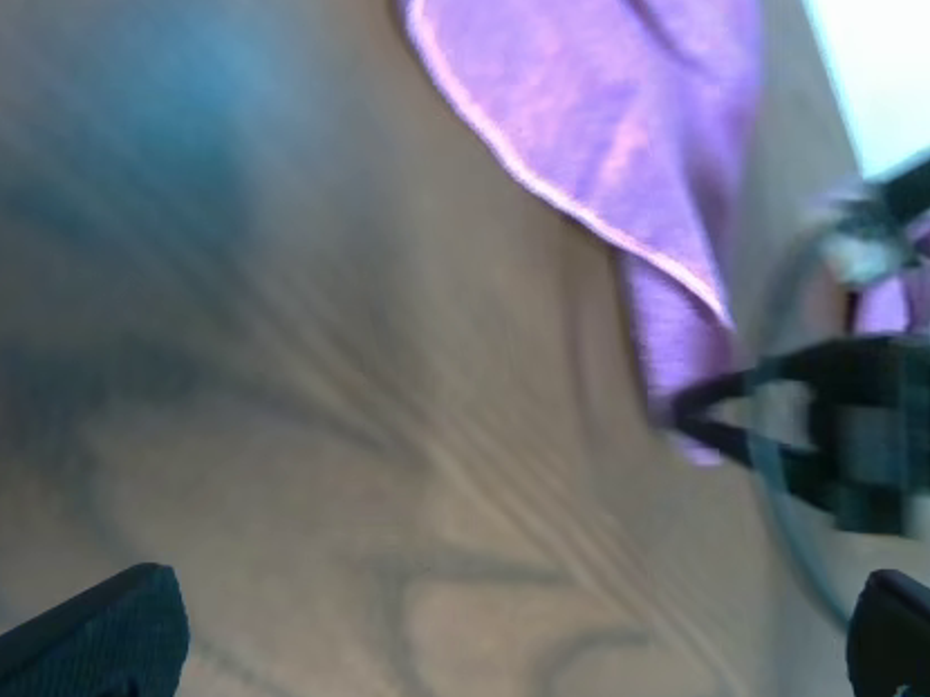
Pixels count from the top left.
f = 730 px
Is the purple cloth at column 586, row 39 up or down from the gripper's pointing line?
up
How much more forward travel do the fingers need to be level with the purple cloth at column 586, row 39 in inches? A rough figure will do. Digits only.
10
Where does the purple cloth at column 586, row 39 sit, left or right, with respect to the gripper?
right
